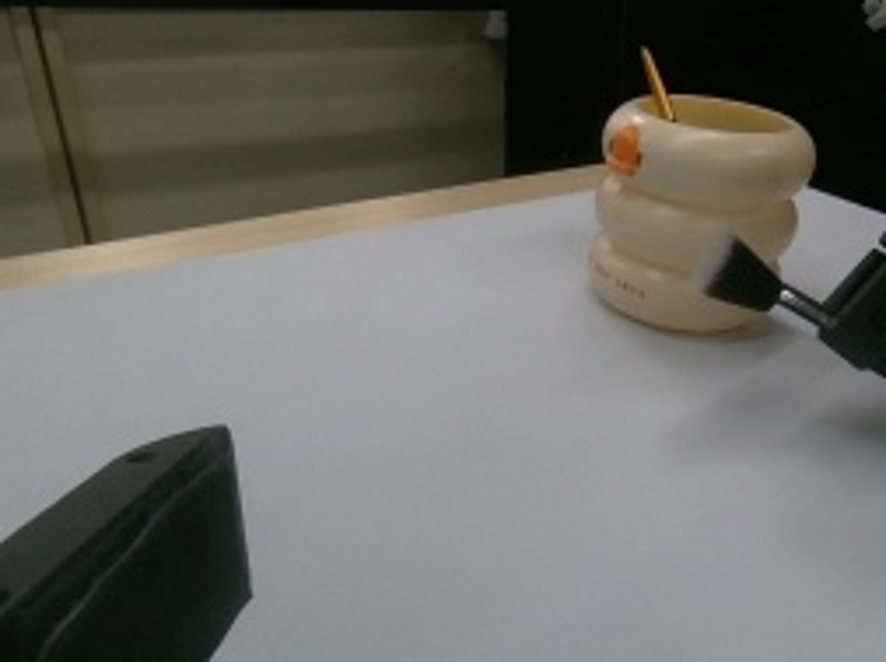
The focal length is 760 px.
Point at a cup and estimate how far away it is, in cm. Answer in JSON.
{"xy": [712, 166], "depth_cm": 33.3}
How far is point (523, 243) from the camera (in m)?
0.471
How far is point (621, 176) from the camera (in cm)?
35.6
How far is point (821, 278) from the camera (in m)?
0.463
